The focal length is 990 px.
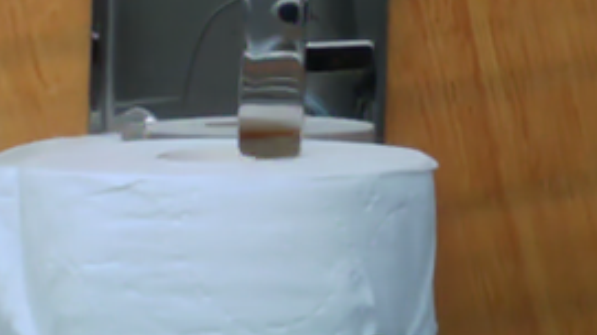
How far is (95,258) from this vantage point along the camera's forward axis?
0.707 ft

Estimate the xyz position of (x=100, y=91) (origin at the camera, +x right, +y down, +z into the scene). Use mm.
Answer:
(-67, -26, 333)

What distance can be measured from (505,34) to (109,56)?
13.7cm

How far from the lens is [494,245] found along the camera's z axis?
35.5 cm

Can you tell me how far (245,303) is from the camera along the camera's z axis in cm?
21.7

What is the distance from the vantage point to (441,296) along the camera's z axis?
354 millimetres

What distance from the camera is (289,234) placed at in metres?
0.218

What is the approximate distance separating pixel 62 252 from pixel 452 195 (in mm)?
171

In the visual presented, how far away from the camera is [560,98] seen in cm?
35.2

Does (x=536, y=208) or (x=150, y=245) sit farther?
(x=536, y=208)

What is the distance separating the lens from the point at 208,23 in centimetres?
33.4

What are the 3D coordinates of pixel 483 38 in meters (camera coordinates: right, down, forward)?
(0.064, -0.045, 0.347)

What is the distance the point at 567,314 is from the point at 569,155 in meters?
0.055

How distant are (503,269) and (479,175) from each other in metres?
0.034

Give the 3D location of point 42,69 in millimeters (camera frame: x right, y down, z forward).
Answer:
(-87, -33, 332)

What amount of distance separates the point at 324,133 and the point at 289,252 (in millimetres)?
106

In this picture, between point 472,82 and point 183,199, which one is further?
point 472,82

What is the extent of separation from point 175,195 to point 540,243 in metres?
0.180

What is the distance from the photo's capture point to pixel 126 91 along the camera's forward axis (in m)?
0.334

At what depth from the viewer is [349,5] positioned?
0.338m
